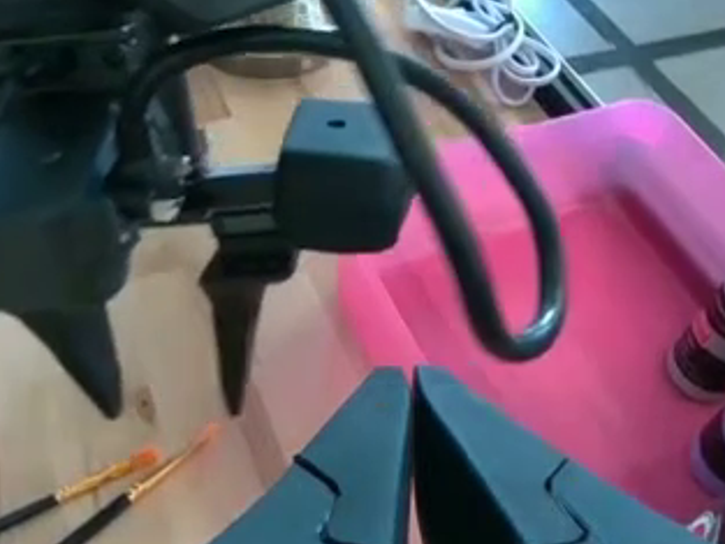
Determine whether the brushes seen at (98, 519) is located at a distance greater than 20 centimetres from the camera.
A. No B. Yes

B. Yes

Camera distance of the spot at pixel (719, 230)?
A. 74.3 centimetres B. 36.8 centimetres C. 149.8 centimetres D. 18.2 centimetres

B. 36.8 centimetres

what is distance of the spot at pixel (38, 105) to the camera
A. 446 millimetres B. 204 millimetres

B. 204 millimetres

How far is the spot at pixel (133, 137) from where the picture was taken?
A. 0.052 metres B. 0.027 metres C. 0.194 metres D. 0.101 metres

C. 0.194 metres

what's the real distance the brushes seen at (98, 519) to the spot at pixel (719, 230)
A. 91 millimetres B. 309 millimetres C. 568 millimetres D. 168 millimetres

B. 309 millimetres

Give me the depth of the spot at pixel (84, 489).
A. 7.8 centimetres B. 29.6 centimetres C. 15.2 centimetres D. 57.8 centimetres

B. 29.6 centimetres

